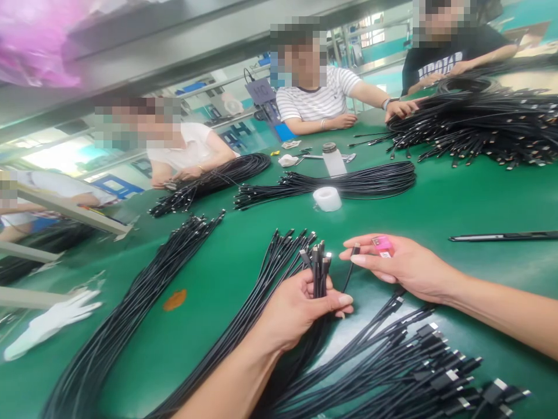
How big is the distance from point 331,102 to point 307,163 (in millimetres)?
589

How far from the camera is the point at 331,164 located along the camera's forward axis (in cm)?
53.1

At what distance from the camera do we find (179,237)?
1.880 ft

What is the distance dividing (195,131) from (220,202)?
2.034ft

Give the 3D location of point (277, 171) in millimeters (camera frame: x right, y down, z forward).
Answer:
(-1, -228, 851)

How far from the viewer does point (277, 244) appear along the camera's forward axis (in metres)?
0.432

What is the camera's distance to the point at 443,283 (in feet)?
0.535

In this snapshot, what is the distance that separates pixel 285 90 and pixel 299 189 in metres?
0.846

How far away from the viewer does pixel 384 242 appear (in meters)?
0.226

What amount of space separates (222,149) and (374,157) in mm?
828

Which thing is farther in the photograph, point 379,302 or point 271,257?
point 271,257

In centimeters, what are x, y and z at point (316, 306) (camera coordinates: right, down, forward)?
(4.7, 16.0, 22.1)

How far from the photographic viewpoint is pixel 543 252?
196mm

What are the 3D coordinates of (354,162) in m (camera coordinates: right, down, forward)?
(0.286, -0.238, 0.661)

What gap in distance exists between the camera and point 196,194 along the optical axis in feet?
2.772

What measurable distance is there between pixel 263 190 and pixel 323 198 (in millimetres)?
270

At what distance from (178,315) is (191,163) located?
3.371 feet

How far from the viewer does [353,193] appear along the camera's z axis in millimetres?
447

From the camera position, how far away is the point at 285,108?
103.5 centimetres
